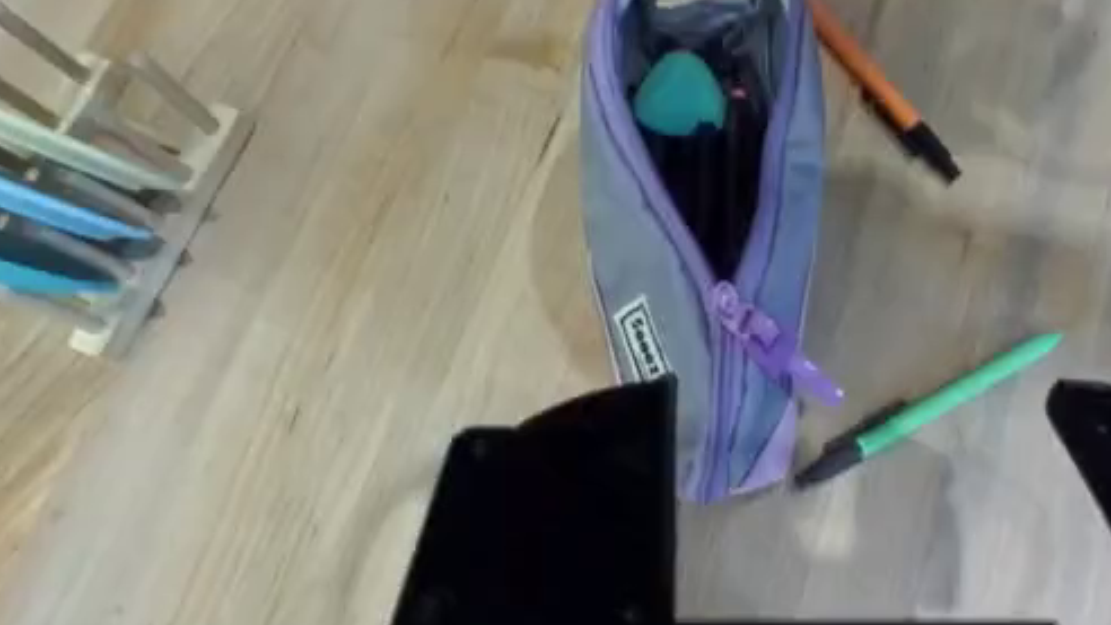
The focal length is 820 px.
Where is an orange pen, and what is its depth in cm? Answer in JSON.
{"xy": [899, 113], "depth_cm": 40.7}
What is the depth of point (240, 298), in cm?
37.6
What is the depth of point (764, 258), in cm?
29.9
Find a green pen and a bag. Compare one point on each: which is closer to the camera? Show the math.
Green pen: at (890, 427), depth ≈ 37.0 cm
Bag: at (723, 310), depth ≈ 29.7 cm
Comparison: 29.7 < 37.0
Closer: bag
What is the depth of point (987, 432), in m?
0.381
